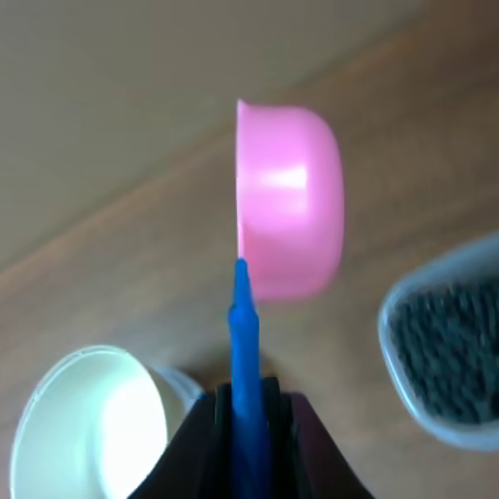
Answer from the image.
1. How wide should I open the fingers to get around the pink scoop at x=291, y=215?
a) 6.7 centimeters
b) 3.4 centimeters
b)
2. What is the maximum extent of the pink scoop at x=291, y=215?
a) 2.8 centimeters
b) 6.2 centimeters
b)
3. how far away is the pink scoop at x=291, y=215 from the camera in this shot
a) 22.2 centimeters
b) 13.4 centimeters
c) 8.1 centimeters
b)
